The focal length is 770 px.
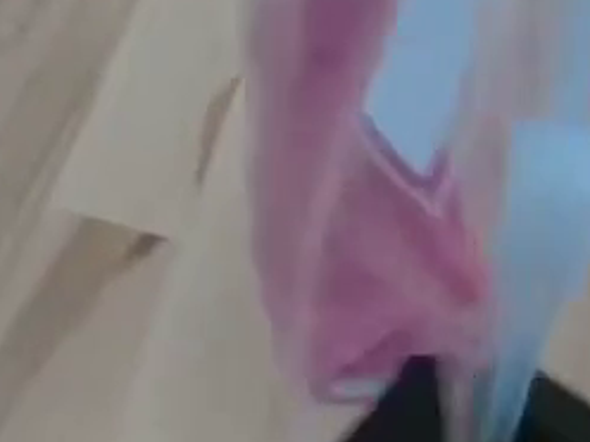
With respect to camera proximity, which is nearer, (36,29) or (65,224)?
(65,224)

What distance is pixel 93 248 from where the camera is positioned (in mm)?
250

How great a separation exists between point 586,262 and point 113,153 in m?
0.164

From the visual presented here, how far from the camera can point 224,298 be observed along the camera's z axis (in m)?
0.245

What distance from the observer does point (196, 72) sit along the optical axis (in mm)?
281

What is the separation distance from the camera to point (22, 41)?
0.282 m

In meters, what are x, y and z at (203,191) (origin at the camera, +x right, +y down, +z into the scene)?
(-0.029, -0.009, 0.260)

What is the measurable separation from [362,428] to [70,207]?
195 millimetres

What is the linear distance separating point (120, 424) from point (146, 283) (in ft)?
0.143

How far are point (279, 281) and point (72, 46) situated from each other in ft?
0.370

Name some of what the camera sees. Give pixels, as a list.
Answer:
- bandage (348, 253)

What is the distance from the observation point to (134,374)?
0.233 m

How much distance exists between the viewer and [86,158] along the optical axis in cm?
26.4

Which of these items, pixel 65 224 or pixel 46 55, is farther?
pixel 46 55

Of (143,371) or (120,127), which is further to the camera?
(120,127)

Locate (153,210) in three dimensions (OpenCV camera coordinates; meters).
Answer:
(-0.044, -0.003, 0.257)

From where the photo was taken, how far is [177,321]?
9.48 inches

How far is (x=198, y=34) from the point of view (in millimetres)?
287
